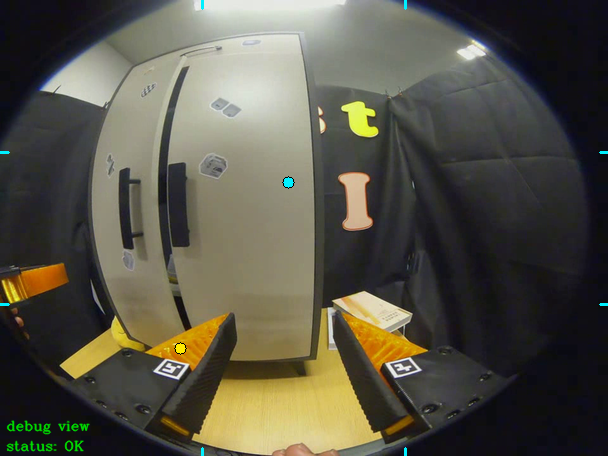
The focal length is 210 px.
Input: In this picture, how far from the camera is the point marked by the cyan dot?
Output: 298 millimeters
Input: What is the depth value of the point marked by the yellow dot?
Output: 76 millimeters
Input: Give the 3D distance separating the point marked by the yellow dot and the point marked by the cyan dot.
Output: 276 millimeters
